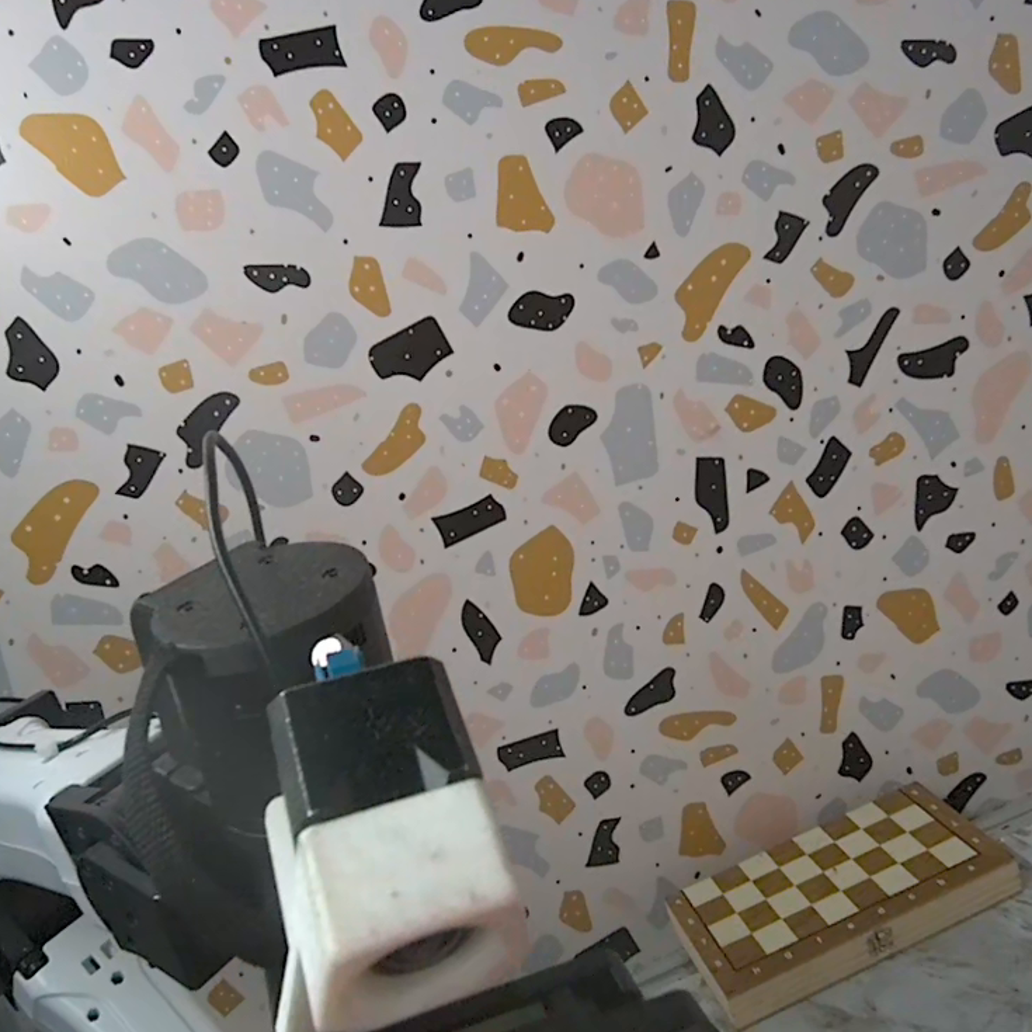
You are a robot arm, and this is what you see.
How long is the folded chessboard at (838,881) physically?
240 mm
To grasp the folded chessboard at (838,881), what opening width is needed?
113 mm
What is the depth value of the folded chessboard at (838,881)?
733 mm
